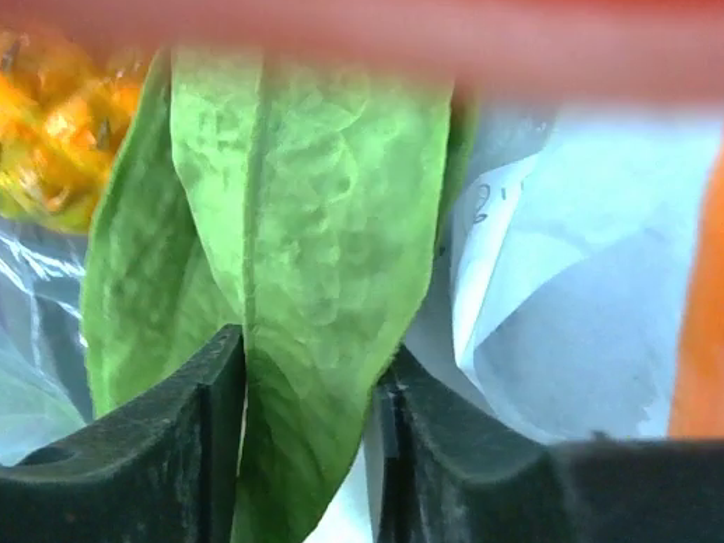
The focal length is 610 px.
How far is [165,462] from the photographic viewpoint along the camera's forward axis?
7.8 centimetres

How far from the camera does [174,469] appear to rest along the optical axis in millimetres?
82

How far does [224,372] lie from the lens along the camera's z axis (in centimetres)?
11.4

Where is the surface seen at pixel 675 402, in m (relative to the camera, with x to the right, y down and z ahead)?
(0.061, 0.026, 0.122)

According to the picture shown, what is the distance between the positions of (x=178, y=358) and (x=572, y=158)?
0.104 metres

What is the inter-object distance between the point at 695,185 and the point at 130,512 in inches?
4.39

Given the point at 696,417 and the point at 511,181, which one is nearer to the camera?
the point at 696,417

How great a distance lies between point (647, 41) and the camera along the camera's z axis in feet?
0.398

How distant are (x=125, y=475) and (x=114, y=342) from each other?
0.093 meters

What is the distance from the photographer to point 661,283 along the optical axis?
4.83 inches

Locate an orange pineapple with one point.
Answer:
(0, 102)

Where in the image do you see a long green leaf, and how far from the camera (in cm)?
(308, 186), 12.0 cm

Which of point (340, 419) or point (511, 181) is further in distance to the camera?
point (511, 181)

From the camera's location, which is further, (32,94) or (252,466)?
(32,94)

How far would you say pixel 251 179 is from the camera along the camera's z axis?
0.124m

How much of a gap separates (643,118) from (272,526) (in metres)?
0.115

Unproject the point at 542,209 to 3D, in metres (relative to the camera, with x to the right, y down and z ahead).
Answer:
(0.040, -0.014, 0.138)

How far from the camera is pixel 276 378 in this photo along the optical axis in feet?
0.410

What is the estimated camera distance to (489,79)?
5.38 inches
